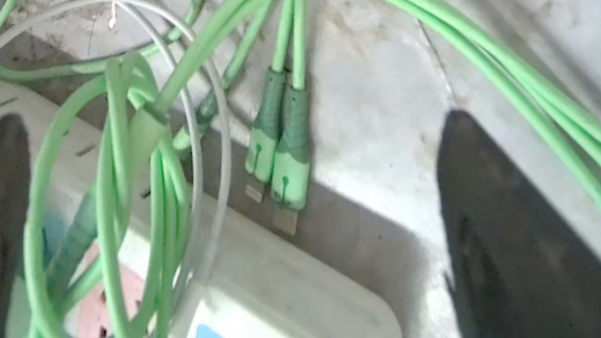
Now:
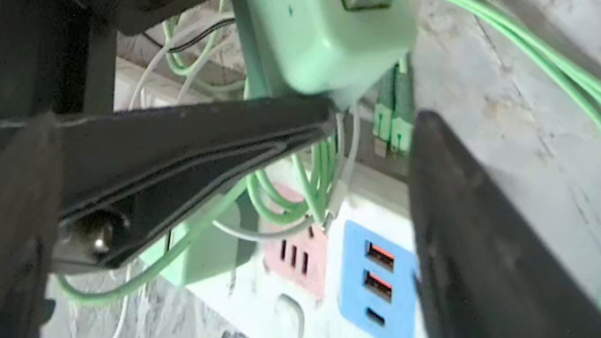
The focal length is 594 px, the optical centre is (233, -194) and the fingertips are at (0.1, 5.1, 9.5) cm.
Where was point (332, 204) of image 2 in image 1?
[184, 307]
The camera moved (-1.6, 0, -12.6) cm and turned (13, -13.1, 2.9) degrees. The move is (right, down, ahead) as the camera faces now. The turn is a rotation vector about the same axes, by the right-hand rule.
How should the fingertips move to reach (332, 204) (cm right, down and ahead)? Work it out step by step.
Match in image 1: (184, 307)
Lens distortion: small
Corrected for the turn = (184, 307) rotated by (-13, 13.1, -2.9) degrees = (364, 608)
Shift in y = 608 - 204 = 404 px
Pixels from centre = 608 - (-194) = 802 px
Depth = (focal length * move down - pixels from centre * move ahead) / shift = (594 * 0 - 802 * (-12.6)) / 404 = (0 - (-10105.2)) / 404 = 10105.2 / 404 = 25.0 cm
Right of the camera: about 4.2 cm
Down from the camera: about 15.6 cm
From the fingertips = (right, down, depth) - fingertips = (4.2, 15.6, 25.0) - (0.1, 5.1, 9.5) = (4.1, 10.5, 15.5) cm
Between the fingers? no
